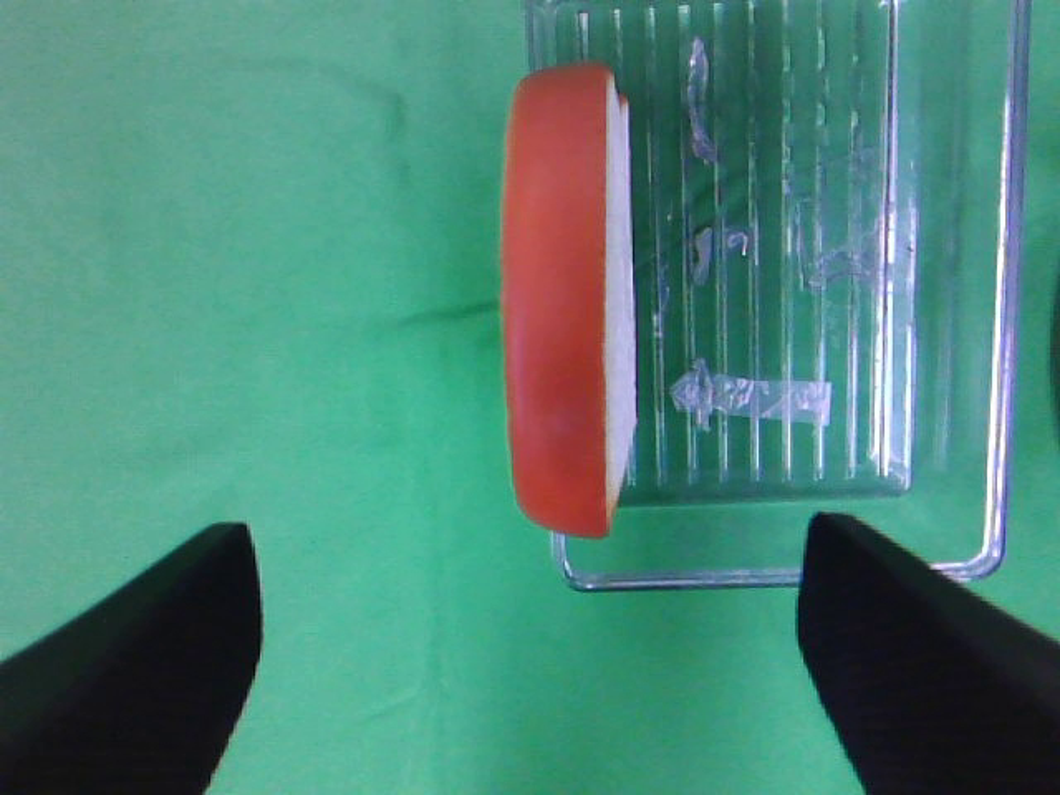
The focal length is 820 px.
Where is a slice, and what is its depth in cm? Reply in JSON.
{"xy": [570, 298], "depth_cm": 14.6}
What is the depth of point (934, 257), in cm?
27.2
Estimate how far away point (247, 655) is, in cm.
11.5
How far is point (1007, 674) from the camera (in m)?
0.077
